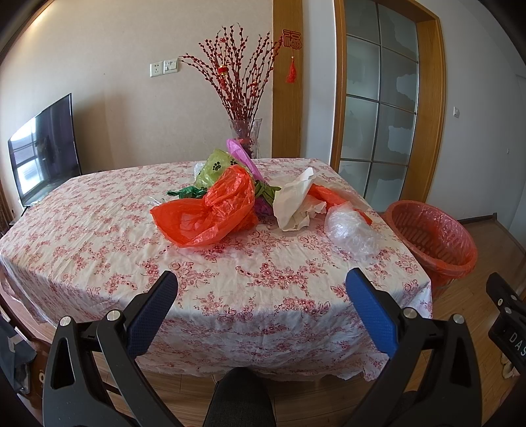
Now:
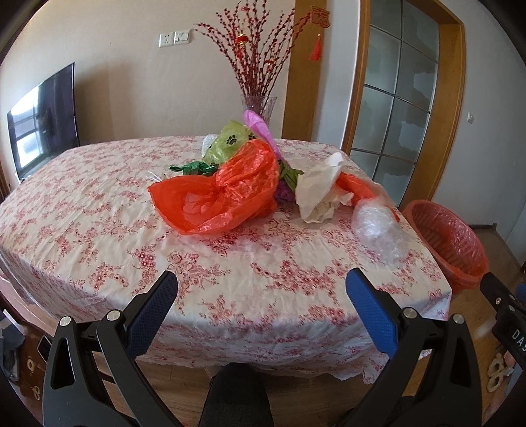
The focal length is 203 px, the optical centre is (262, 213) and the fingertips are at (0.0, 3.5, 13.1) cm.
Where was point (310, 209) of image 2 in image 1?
[286, 219]
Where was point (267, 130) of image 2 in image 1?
[245, 155]
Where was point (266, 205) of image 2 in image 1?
[248, 219]
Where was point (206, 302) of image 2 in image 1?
[199, 297]
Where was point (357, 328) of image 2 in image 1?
[333, 318]
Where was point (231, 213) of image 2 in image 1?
[217, 227]
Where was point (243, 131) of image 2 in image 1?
[226, 158]
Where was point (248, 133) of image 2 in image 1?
[230, 159]
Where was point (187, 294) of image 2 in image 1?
[185, 292]
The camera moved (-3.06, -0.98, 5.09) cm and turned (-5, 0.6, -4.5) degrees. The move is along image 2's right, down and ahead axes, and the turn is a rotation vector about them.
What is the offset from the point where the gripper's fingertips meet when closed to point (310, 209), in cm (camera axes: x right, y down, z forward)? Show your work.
In image 1: (286, 219)
Lens distortion: small
Corrected for the turn = (286, 219) rotated by (5, -0.6, 4.5) degrees = (284, 203)
Disparity in x = 284 - 310 = -26 px
Pixels from centre = 284 - 262 = 22 px
Depth = (focal length * move right - pixels from centre * move ahead) / disparity = (203 * (-3.06) - 22 * 5.09) / (-26) = (-621.18 - 111.98) / (-26) = -733.16 / (-26) = 28.2 cm
Right of the camera = (x - centre x) * depth / focal length = (310 - 262) * 28.2 / 203 = 6.7 cm
Down from the camera = (y - centre y) * depth / focal length = (209 - 213) * 28.2 / 203 = -0.6 cm
From the fingertips = (right, down, depth) - fingertips = (6.7, -0.6, 28.2) - (0.0, 3.5, 13.1) = (6.7, -4.1, 15.1) cm
Between the fingers? no
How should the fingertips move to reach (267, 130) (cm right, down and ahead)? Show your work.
In image 1: (245, 155)
Lens distortion: small
Corrected for the turn = (245, 155) rotated by (5, -0.6, 4.5) degrees = (248, 134)
Disparity in x = 248 - 267 = -19 px
Pixels from centre = 248 - 262 = -14 px
Depth = (focal length * move right - pixels from centre * move ahead) / disparity = (203 * (-3.06) - (-14) * 5.09) / (-19) = (-621.18 - (-71.26)) / (-19) = -549.92 / (-19) = 28.9 cm
Right of the camera ≈ 0.8 cm
Down from the camera ≈ -12.6 cm
From the fingertips = (right, down, depth) - fingertips = (0.8, -12.6, 28.9) - (0.0, 3.5, 13.1) = (0.8, -16.1, 15.8) cm
Between the fingers? no
